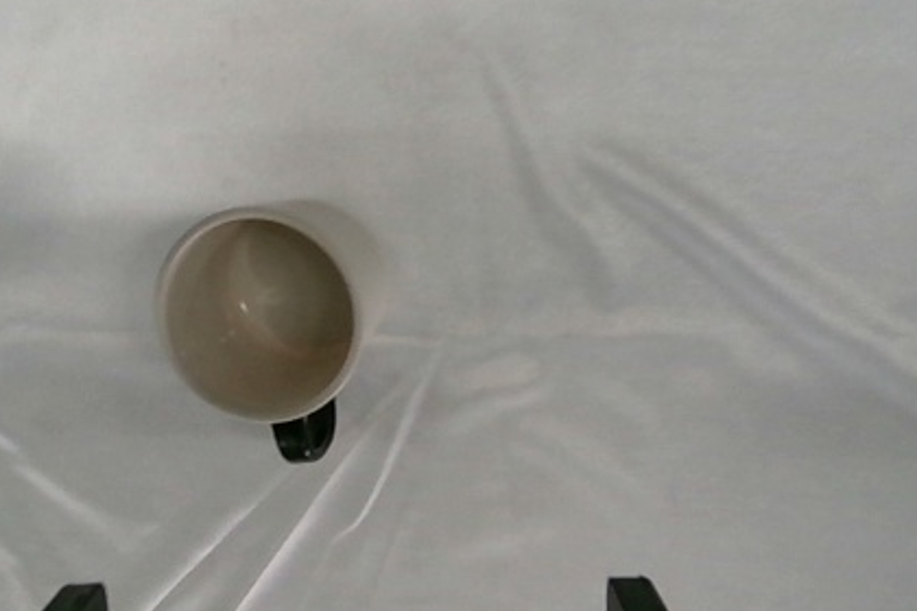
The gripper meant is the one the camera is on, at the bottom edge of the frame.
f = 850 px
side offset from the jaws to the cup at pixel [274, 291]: 54 millimeters left
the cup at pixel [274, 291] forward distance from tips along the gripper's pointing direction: 238 millimeters
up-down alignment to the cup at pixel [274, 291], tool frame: 30 millimeters up
